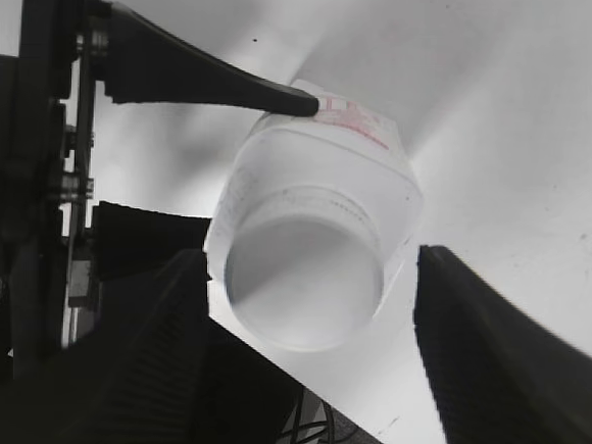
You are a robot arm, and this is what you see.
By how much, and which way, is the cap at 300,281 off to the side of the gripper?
Left: 0.003 m.
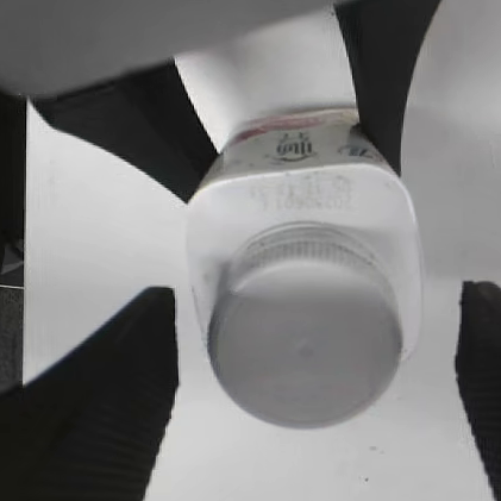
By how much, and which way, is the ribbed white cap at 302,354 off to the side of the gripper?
Left: 0.004 m.
